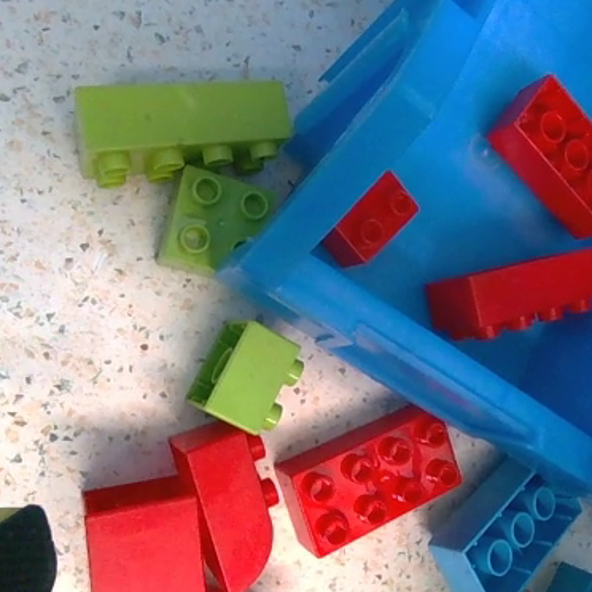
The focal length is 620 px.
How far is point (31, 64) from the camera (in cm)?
19.9
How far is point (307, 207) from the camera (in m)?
0.150
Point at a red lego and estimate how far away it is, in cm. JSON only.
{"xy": [546, 137], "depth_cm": 25.0}
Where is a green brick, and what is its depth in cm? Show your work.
Pixel: (150, 129)
Endpoints: (76, 137), (290, 128)
Span in the image = √((290 − 76)² + (137 − 128)²) = 214 px
Real span ≈ 6.4 cm
Depth = focal length × real span / span in the image = 620 × 6.4 / 214 = 18.5 cm
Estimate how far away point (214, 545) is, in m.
0.185
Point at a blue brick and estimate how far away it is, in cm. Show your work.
Pixel: (495, 540)
Endpoints: (461, 509), (539, 567)
Span in the image = √((539 − 461)² + (567 − 509)²) = 97 px
Real span ≈ 3.8 cm
Depth = focal length × real span / span in the image = 620 × 3.8 / 97 = 24.3 cm
